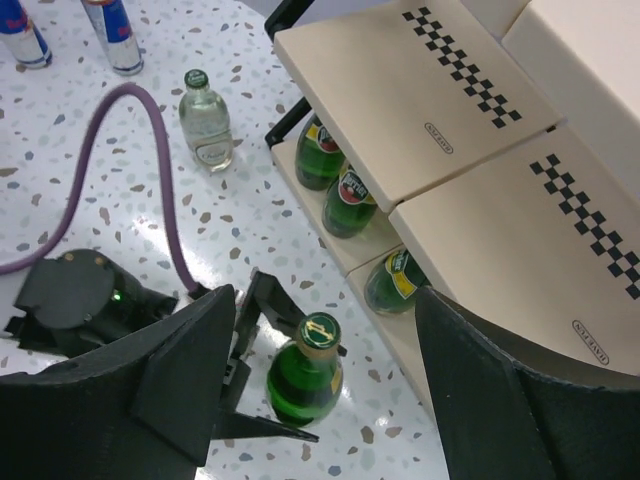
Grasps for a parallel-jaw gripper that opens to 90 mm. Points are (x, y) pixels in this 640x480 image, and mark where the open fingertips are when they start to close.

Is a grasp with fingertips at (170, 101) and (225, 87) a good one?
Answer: Yes

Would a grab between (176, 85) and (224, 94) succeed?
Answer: Yes

